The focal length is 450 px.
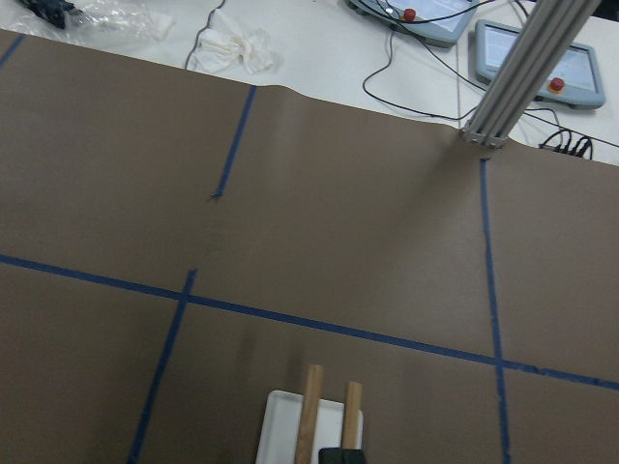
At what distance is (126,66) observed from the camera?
0.758m

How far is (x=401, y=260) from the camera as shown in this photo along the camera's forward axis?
0.629 meters

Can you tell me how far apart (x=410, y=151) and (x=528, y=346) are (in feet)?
1.130

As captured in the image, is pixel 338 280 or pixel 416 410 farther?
pixel 338 280

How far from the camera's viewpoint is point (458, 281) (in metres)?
0.623

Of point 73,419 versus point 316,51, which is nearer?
point 73,419

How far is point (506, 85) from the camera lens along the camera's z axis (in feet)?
2.163

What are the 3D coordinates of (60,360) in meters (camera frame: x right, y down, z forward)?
(-0.280, 0.141, 0.503)

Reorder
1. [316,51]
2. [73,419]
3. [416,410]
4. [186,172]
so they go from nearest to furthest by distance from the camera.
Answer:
[73,419]
[416,410]
[186,172]
[316,51]

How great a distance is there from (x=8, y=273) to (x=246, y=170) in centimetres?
33.4

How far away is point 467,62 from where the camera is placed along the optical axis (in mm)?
1058

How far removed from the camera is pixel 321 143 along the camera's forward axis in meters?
0.725

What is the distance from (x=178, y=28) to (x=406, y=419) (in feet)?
2.954

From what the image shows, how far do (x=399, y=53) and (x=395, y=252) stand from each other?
61.4 centimetres

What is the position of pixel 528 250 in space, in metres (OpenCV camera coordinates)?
(0.323, 0.024, 0.665)

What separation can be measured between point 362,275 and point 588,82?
2.680 feet

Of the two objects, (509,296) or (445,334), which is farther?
(509,296)

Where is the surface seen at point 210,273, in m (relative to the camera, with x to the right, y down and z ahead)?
(-0.129, 0.050, 0.582)

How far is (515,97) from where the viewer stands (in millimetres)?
673

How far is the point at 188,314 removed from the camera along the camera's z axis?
549 millimetres

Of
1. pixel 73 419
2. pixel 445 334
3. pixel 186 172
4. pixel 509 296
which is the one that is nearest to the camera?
pixel 73 419

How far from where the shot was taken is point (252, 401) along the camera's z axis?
1.662 feet

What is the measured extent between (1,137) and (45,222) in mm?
172
